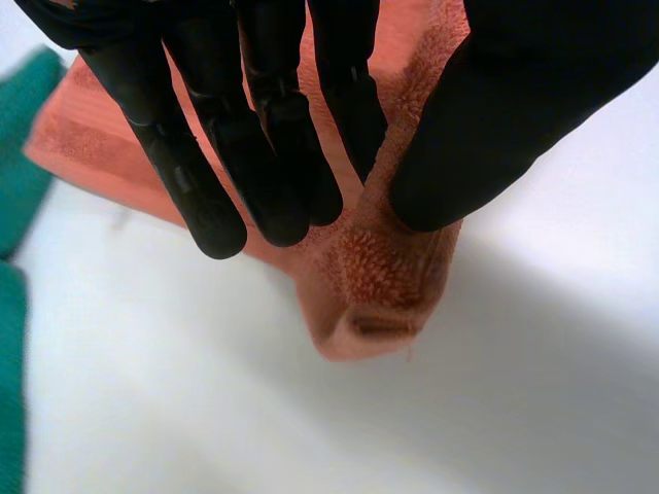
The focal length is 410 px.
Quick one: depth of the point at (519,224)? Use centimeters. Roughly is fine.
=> Around 22 centimeters
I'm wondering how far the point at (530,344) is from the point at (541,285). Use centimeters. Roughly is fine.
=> Around 3 centimeters
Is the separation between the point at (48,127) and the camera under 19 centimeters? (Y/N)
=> N
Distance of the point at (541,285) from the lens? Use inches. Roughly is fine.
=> Around 8 inches
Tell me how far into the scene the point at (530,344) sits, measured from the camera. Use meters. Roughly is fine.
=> Around 0.20 meters
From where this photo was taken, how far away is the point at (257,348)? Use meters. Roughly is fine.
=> Around 0.23 meters
